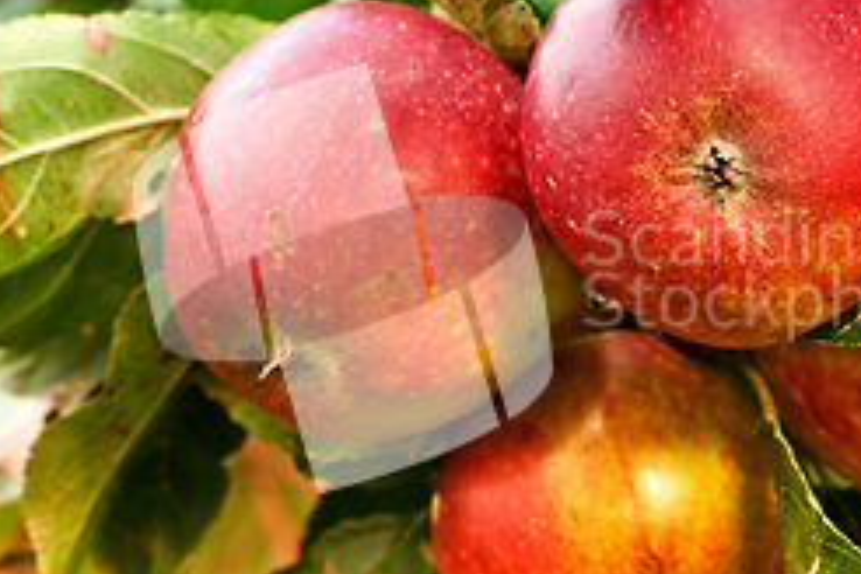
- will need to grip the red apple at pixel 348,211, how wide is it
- 6.8 cm.
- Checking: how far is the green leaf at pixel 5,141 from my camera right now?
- 35.8 cm.
